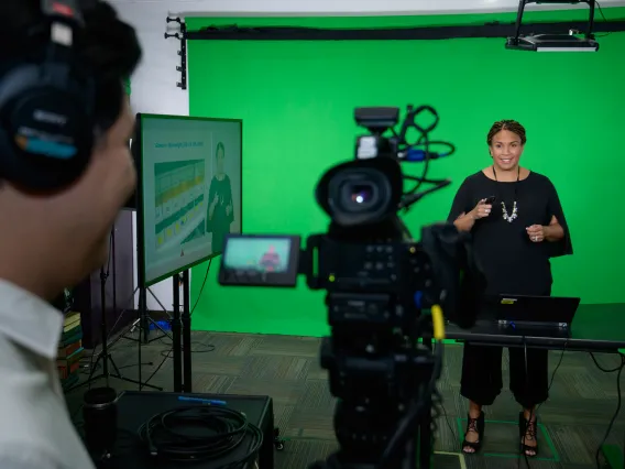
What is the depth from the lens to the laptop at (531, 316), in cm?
232.0
